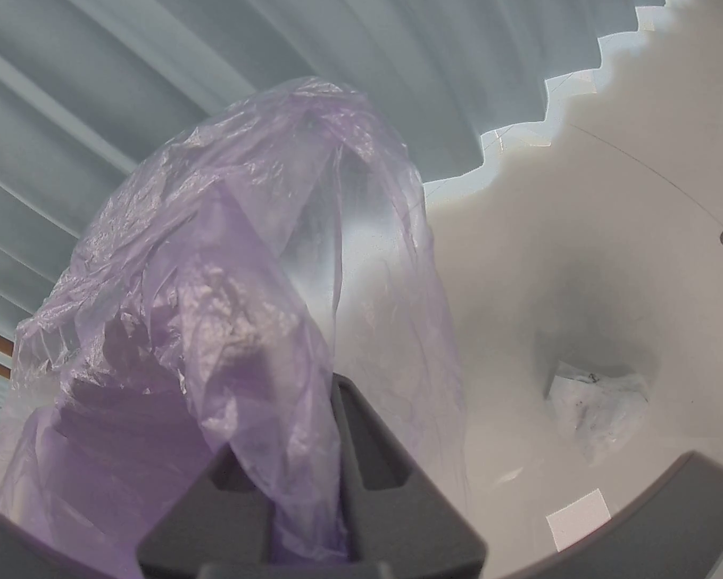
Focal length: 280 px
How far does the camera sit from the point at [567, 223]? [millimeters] 377 millimeters
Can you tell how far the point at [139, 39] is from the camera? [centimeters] 22.1 centimeters
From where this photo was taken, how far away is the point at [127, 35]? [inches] 8.2 inches
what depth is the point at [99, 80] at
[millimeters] 216 millimeters
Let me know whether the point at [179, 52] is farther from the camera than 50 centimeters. No
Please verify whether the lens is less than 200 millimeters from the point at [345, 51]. No
